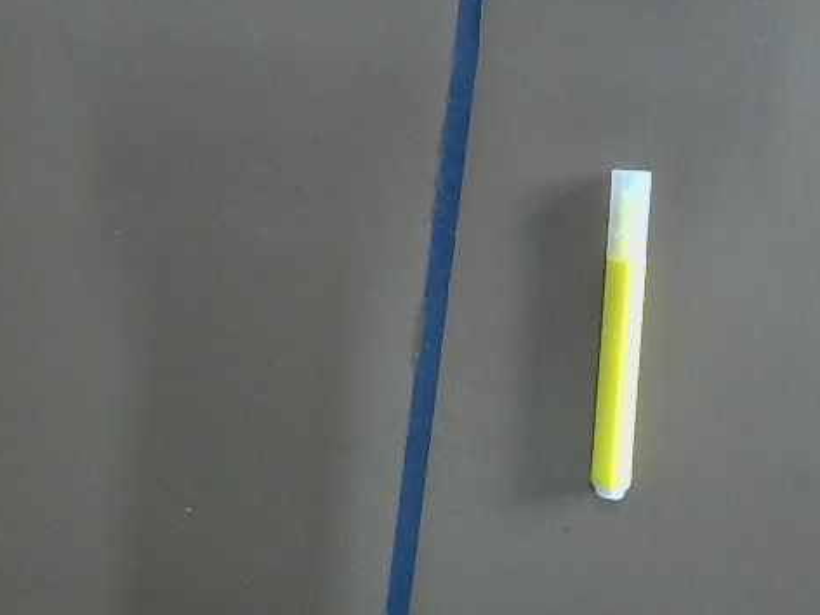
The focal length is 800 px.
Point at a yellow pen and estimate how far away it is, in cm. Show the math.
Position in the image: (621, 348)
Edge pixels: (609, 499), (631, 170)
Apparent size = sqrt((631 - 609)^2 + (499 - 170)^2) = 330 px
Real size ≈ 13.3 cm
Distance = focal length * real size / apparent size = 800 * 13.3 / 330 = 32.2 cm
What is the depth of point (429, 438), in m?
0.333
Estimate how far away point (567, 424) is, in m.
0.331
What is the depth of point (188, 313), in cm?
33.0
